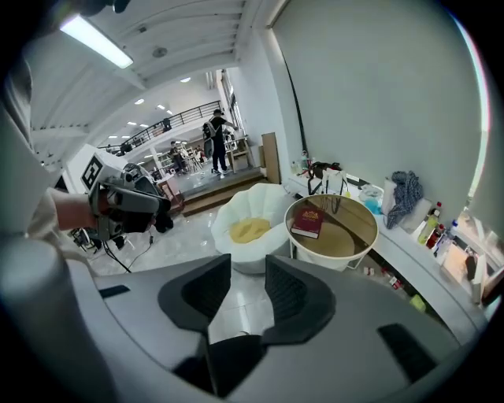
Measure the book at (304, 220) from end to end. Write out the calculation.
Physical size: about 15.6 cm
Edge pixels: (295, 218), (321, 225)
Size in the image = sqrt((321 - 295)^2 + (225 - 218)^2) = 27 px
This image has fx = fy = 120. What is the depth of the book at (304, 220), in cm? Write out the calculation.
Distance from the camera = focal length * physical size / size in the image = 120 * 15.6 / 27 = 69.3 cm
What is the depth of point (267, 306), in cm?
70.3
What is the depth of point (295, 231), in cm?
63.8
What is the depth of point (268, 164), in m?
2.50
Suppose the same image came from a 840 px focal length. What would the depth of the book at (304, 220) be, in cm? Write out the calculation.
Distance from the camera = focal length * physical size / size in the image = 840 * 15.6 / 27 = 485.3 cm
